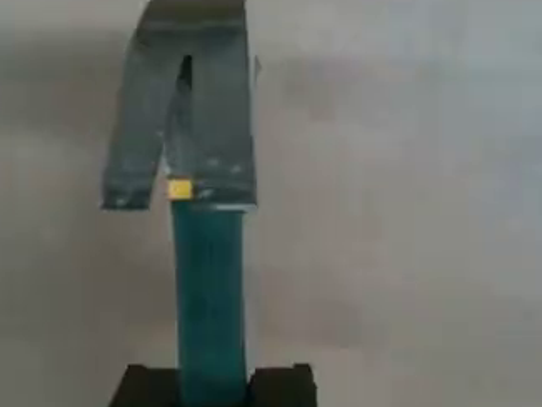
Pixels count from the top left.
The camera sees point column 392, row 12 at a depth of 233 mm.
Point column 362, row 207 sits 246 mm from the camera.
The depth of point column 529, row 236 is 249 mm.
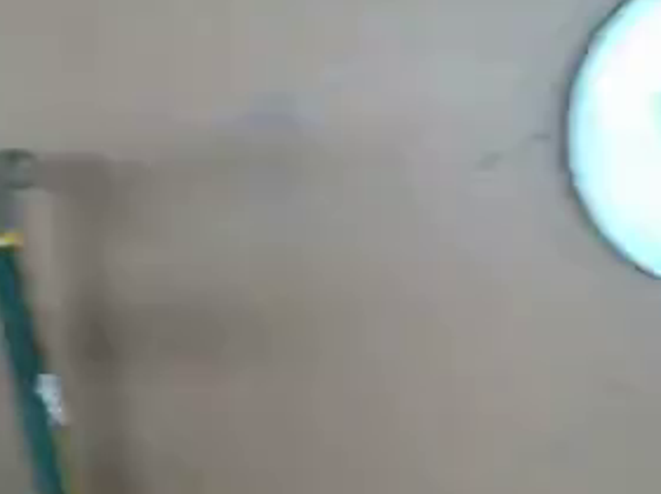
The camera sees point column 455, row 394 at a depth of 554 mm.
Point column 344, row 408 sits 554 mm from the camera.
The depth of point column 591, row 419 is 556 mm.
